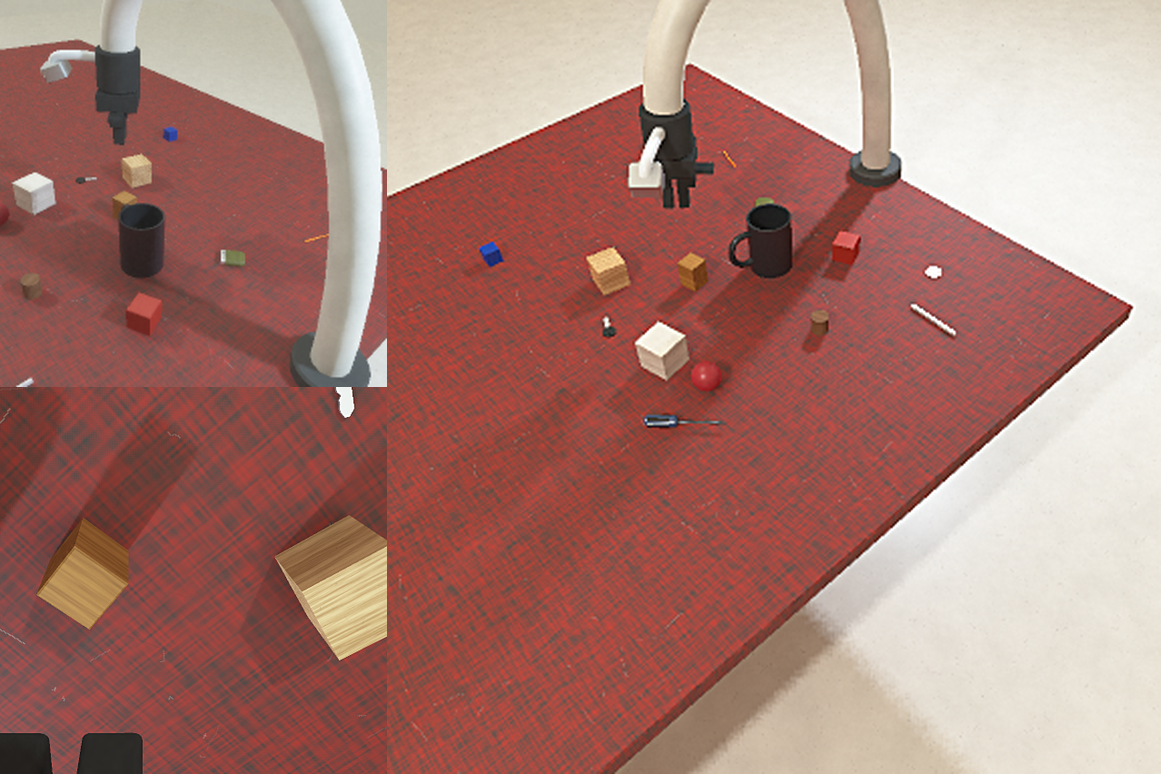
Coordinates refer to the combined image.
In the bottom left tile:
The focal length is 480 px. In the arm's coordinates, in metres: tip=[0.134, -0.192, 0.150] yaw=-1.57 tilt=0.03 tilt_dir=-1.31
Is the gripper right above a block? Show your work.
Block: pixel (85, 574)
Spot straight below the gripper: (95, 579)
Error right in the image ≈ -0.004 m
Error up in the image ≈ 0.002 m
Image right, in the arm's axes = (cos(yaw), sin(yaw)) = (cos(-1.57), sin(-1.57)) = (0.001, -1.000)
Image up, in the arm's axes = (-sin(yaw), cos(yaw)) = (1.000, 0.001)
Move = error right * image right + error up * image up = -0.004 * (0.001, -1.000) + 0.002 * (1.000, 0.001) = (0.002, 0.004) m
New position = tip + move = (0.134, -0.192) + (0.002, 0.004) = (0.136, -0.188) m
Distance to move = sqrt(0.002^2 + 0.004^2) = 0.004 m
Lined up (within 0.02 m)? 0.004 < 0.02, so yes
